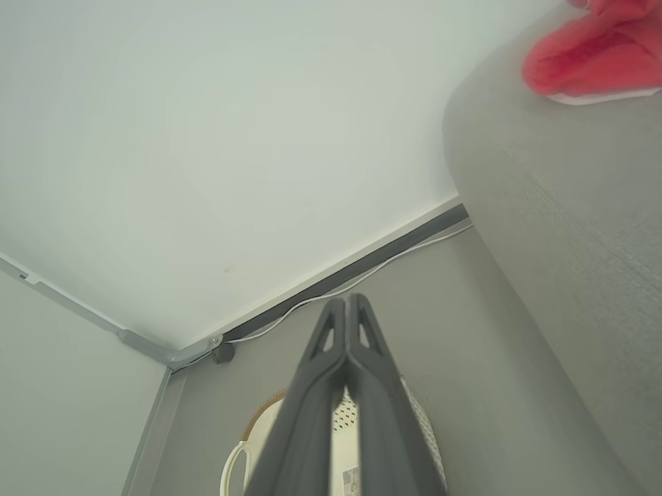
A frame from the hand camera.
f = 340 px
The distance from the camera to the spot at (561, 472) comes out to 15 in.
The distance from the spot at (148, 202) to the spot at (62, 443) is 22 in.
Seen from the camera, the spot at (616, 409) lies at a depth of 9 in.
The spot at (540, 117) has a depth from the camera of 12 in.
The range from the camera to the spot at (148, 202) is 30 in.
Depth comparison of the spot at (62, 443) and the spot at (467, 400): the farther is the spot at (62, 443).
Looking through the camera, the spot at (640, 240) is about 7 in away.
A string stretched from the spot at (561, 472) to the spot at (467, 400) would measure 6 in.
